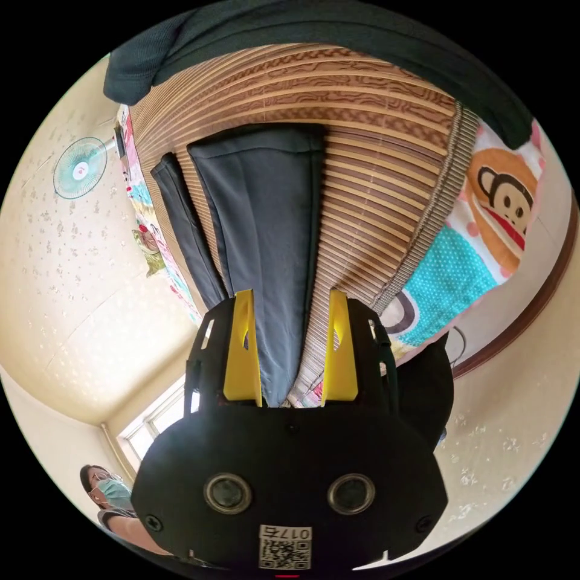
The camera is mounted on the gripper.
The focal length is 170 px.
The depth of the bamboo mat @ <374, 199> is 0.09 m.
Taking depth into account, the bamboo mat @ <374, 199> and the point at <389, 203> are 0.01 m apart.
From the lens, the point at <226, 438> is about 0.04 m away.
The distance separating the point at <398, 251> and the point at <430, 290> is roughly 0.04 m.
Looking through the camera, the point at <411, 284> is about 0.10 m away.
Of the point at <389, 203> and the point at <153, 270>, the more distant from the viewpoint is the point at <153, 270>.
